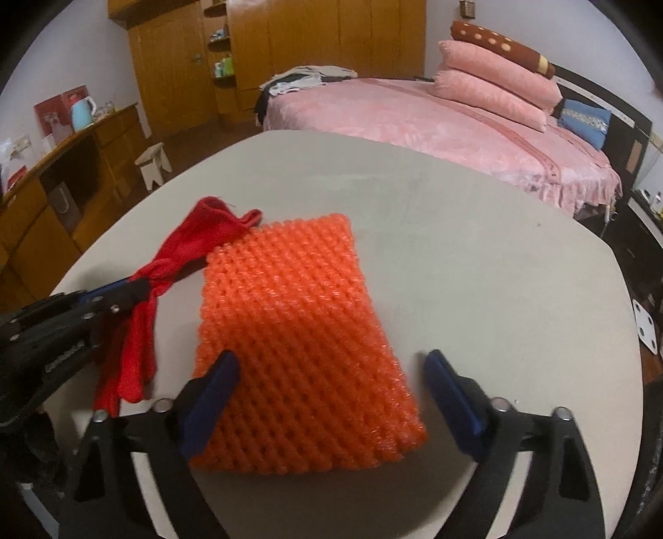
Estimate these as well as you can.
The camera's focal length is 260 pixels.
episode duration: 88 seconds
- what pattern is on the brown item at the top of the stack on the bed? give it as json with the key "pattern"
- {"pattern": "polka dots"}
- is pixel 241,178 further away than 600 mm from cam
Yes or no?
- no
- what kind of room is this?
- a bedroom
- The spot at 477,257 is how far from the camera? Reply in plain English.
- Maybe 164 mm.
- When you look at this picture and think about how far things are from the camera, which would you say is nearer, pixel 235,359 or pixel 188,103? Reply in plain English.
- Pixel 235,359 is closest.
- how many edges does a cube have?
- a cube has 12 edges.
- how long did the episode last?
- the episode lasted 88 seconds.
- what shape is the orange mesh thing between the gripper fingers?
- roughly rectangular
